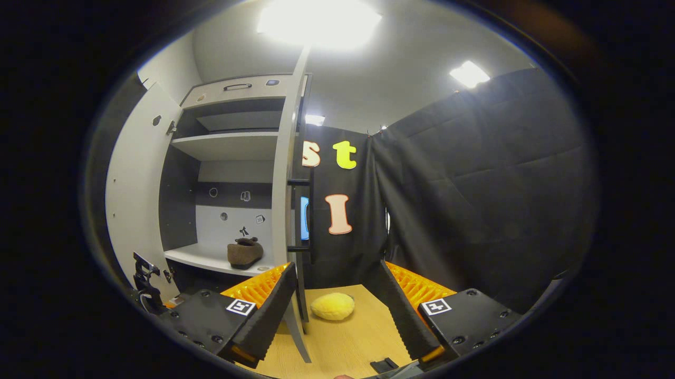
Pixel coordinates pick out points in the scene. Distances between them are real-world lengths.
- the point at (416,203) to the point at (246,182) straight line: 92 cm
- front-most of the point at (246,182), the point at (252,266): the point at (252,266)
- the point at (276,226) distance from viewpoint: 18 cm
